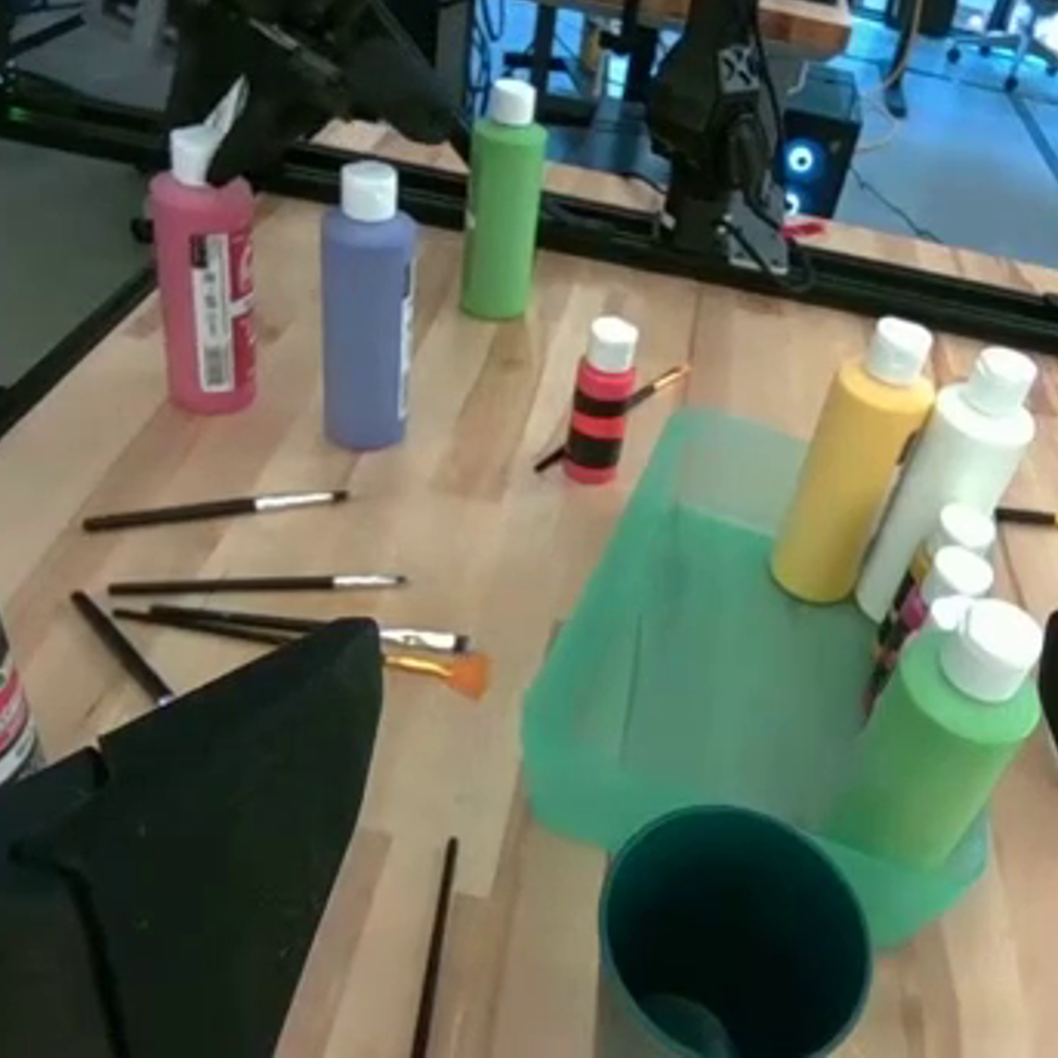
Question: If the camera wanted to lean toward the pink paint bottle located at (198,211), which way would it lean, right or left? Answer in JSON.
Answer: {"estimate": "left"}

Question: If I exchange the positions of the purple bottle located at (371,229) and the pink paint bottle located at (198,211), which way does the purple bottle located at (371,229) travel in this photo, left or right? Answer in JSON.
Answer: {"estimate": "left"}

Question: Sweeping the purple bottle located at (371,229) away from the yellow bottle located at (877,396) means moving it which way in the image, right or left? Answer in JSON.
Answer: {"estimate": "left"}

